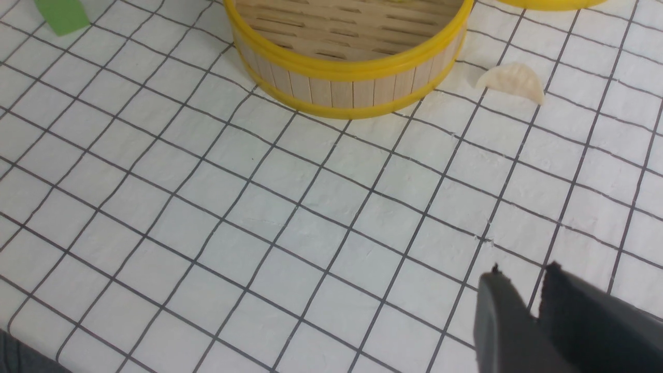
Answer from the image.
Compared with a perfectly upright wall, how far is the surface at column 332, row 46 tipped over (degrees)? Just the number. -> 90
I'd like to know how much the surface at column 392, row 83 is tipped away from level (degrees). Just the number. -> 89
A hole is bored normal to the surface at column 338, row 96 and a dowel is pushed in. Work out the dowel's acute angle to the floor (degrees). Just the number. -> 1
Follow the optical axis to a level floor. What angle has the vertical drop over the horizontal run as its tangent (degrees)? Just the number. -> 63
